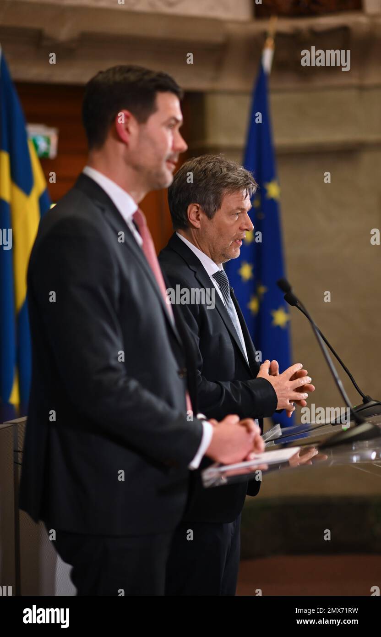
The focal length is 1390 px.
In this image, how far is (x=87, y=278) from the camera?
8.02 ft

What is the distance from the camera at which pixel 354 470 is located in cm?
914

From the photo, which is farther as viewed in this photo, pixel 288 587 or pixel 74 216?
pixel 288 587

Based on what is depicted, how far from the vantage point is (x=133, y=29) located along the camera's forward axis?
8.00 meters

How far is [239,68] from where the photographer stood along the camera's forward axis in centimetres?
877

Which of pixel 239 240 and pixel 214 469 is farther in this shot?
pixel 239 240

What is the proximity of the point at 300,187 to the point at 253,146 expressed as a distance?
3.21 feet

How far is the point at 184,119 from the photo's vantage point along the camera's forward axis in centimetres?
902

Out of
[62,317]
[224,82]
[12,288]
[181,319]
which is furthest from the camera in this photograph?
[224,82]

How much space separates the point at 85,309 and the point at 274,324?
5.91 meters

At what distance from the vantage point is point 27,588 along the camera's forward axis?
164 inches

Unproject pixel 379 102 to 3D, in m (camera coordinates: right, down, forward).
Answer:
(1.22, -1.39, 8.96)

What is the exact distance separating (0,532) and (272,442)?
0.99 metres

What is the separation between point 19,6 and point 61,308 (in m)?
5.41

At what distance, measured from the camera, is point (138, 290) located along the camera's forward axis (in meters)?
2.59

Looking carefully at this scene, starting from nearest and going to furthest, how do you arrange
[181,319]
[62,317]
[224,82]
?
1. [62,317]
2. [181,319]
3. [224,82]

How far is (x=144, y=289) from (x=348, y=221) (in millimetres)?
6634

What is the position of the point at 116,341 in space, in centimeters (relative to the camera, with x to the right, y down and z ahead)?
(-13, 4, 248)

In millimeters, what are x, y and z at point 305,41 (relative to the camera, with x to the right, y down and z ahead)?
(701, -1695, 8492)

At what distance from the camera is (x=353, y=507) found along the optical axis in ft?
29.9

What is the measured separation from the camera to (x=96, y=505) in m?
2.53

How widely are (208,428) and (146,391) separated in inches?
7.8
